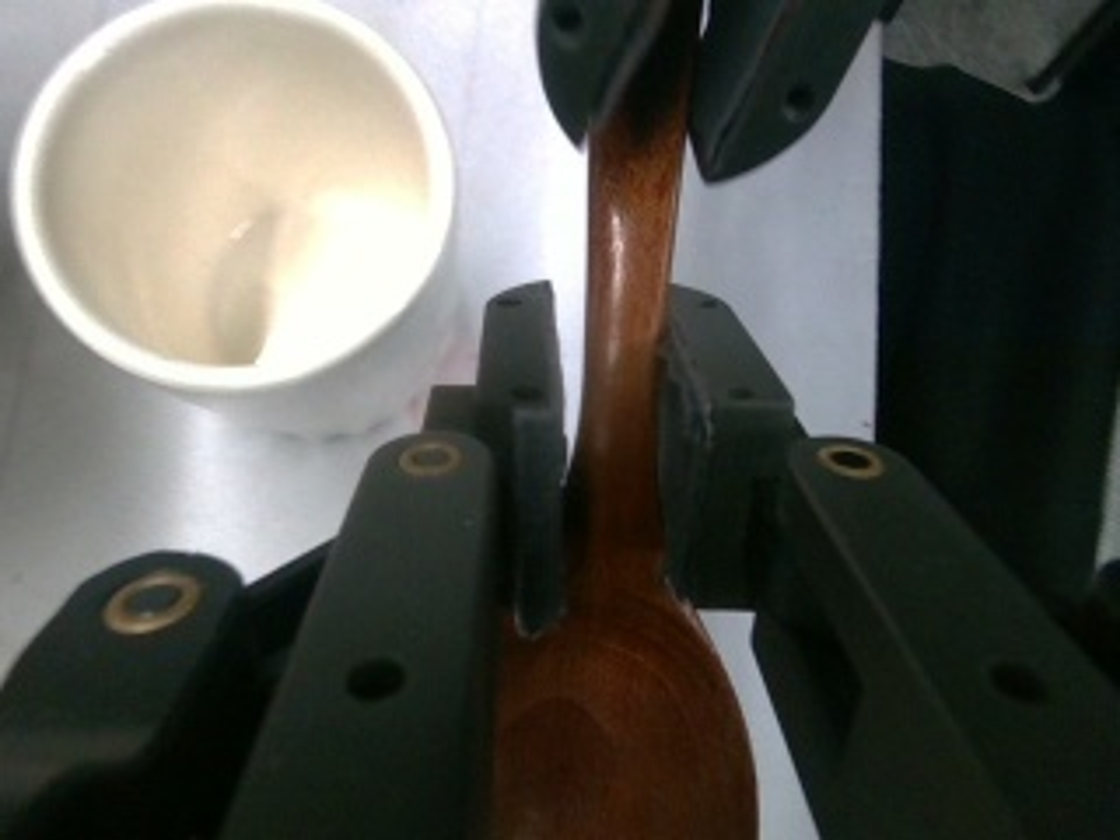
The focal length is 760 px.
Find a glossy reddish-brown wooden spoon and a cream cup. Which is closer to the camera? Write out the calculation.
Glossy reddish-brown wooden spoon: pixel (621, 351), depth ≈ 9.7 cm
Cream cup: pixel (236, 211), depth ≈ 16.8 cm
Comparison: 9.7 < 16.8
Closer to the camera: glossy reddish-brown wooden spoon
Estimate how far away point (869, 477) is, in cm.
7.6
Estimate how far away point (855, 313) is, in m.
0.19
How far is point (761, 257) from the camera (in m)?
0.19
